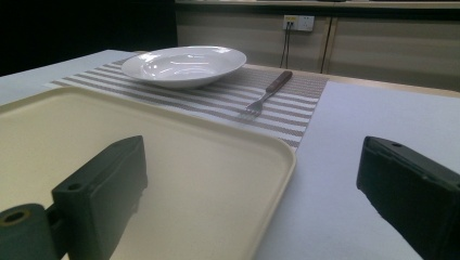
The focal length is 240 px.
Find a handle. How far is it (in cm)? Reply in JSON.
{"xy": [284, 77], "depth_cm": 39.6}
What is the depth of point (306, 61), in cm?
146.9
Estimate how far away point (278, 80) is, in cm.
38.3
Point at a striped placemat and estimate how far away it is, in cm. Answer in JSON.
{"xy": [216, 102], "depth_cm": 33.7}
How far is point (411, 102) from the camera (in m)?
0.325
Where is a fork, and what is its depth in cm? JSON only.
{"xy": [253, 111], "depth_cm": 31.1}
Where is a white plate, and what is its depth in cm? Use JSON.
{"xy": [184, 67], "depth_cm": 46.0}
